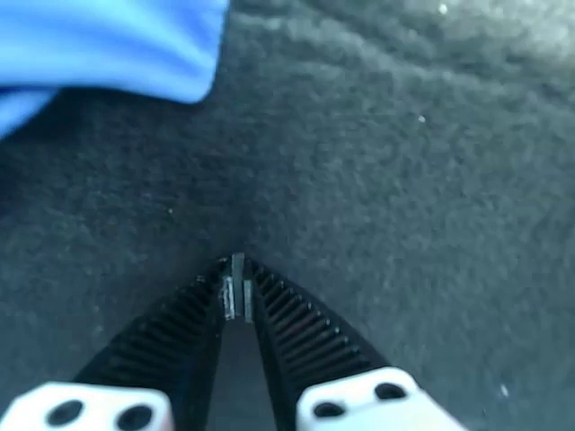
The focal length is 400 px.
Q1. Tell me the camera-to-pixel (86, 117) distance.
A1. Around 12.4 centimetres.

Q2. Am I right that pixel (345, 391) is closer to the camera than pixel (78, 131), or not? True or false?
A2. True.

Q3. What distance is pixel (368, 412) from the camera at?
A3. Around 7.2 centimetres.

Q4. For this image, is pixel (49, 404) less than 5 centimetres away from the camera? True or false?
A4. False.

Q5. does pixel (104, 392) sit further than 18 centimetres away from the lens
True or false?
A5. False.

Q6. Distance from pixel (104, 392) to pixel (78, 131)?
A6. Around 8.3 centimetres.

